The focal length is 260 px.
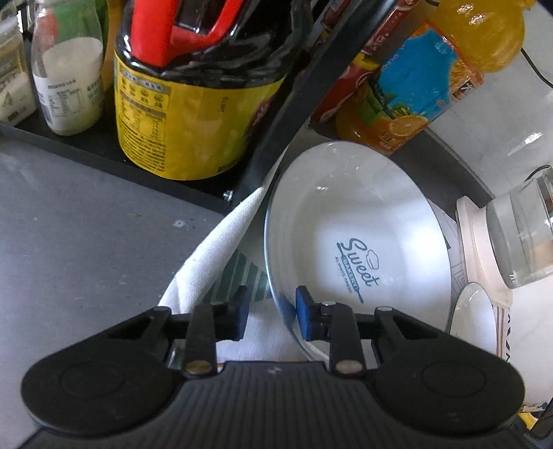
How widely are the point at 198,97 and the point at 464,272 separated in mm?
379

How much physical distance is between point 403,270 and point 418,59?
0.660 feet

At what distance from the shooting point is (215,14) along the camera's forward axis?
0.245 feet

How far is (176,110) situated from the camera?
3.93 inches

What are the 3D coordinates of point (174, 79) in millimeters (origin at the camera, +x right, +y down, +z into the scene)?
(-40, -62, 86)

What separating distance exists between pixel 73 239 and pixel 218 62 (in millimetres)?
143

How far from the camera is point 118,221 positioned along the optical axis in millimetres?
152

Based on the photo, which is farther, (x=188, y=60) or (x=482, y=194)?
(x=482, y=194)

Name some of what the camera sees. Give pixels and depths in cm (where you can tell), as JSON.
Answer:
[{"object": "white bowl", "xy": [360, 248], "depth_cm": 22.0}, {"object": "black shelf", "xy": [114, 152], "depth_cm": 14.5}, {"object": "milk bottle", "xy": [69, 69]}, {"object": "white cloth", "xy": [214, 256], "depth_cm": 13.7}, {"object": "yellow label", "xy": [194, 114], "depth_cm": 10.4}, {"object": "orange juice bottle", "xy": [432, 79], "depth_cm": 16.1}]

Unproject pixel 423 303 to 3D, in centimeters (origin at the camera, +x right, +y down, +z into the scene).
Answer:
(14.4, 7.0, 21.0)

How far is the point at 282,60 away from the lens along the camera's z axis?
0.310ft

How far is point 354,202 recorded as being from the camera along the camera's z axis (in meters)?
0.229

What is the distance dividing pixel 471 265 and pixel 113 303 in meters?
0.400

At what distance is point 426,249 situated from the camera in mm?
230

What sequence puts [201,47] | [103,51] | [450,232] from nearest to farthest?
[201,47] → [103,51] → [450,232]

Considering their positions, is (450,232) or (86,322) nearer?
(86,322)

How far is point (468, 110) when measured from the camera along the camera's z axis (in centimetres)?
24.7

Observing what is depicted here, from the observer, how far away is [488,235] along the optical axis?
0.270 meters
